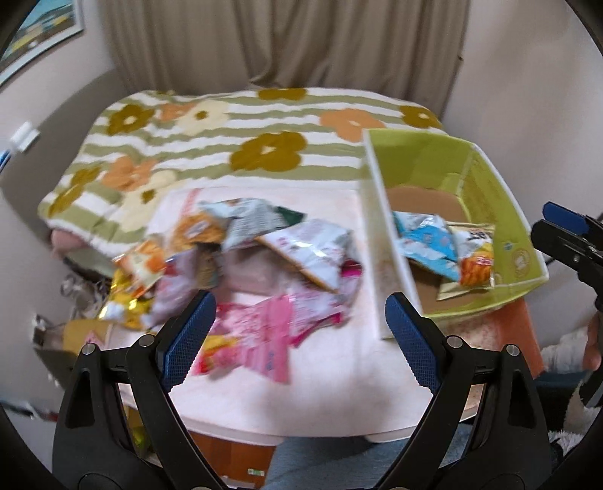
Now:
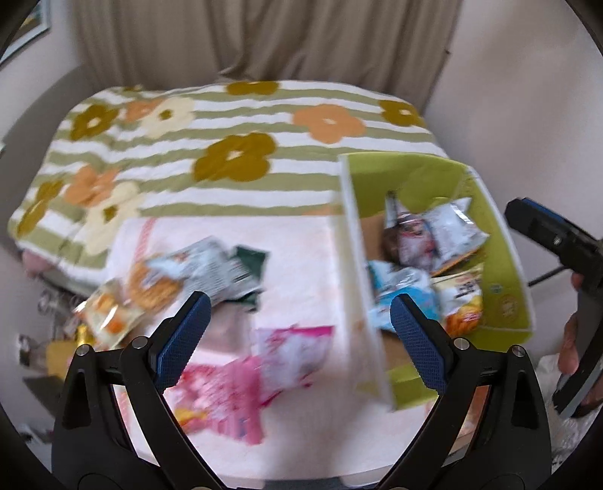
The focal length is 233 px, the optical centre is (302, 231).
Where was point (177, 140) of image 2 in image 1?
[213, 137]
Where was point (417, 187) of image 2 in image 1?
[430, 162]
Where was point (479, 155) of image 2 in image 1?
[493, 153]
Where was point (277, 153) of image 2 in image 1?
[308, 149]
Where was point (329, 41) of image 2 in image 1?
[351, 51]
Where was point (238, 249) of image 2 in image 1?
[279, 208]
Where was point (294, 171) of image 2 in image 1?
[323, 164]
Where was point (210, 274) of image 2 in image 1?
[256, 216]
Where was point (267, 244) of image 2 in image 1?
[304, 205]
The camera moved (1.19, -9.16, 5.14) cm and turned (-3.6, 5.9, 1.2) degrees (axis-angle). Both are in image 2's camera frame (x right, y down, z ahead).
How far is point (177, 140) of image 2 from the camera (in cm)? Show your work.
In image 1: (213, 137)
Lens distortion: too large to triangulate
Depth: about 75.9 cm
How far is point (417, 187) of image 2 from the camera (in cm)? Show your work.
In image 1: (430, 162)
Lens distortion: too large to triangulate
Depth: about 36.2 cm
